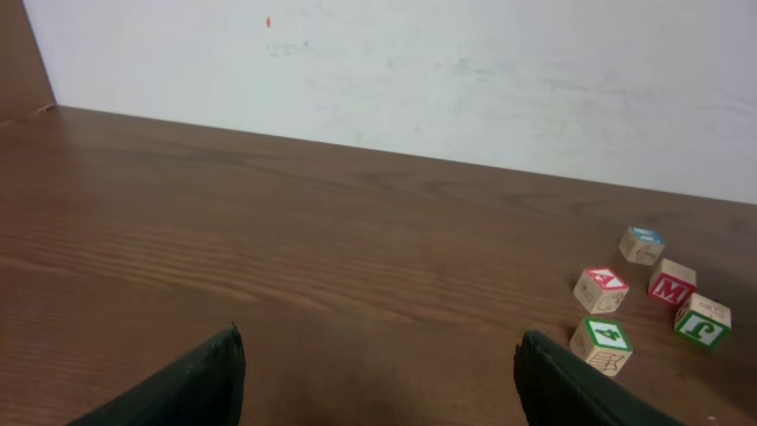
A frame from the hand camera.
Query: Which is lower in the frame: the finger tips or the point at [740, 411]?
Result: The point at [740, 411] is lower in the frame.
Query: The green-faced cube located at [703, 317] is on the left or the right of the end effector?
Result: I'd say right.
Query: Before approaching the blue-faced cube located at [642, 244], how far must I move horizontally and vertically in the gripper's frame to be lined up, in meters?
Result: Move 0.29 meters right and 0.14 meters down.
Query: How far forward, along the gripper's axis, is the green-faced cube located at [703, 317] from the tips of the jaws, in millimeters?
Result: It's 186 millimeters.
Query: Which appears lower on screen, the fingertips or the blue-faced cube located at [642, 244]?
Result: The fingertips are lower in the picture.
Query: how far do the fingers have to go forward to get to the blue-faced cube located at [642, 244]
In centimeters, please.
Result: 29 centimeters more.
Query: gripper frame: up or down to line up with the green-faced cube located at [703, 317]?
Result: Go down.
